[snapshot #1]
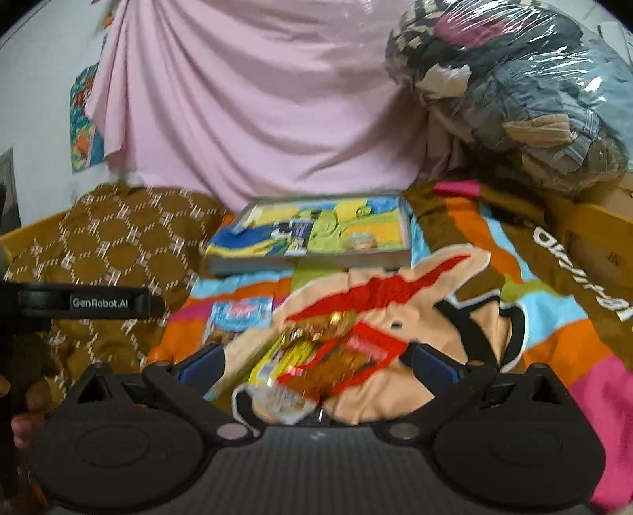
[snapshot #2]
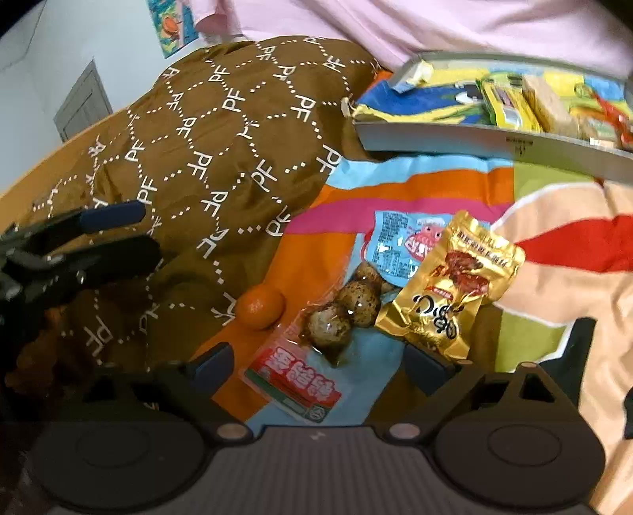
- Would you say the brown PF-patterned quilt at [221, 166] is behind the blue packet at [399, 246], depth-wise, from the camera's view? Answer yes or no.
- yes
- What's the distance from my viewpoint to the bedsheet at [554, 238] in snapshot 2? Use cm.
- Roughly 16.5 centimeters from the viewpoint.
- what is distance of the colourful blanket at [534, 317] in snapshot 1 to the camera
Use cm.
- Somewhere near 22.7 centimeters.
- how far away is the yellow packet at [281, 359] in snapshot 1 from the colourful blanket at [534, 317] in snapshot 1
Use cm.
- Best guess: 29.0 centimeters.
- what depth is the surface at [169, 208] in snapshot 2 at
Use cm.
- 30.0 centimeters from the camera.
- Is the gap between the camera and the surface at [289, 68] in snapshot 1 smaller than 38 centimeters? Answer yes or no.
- no
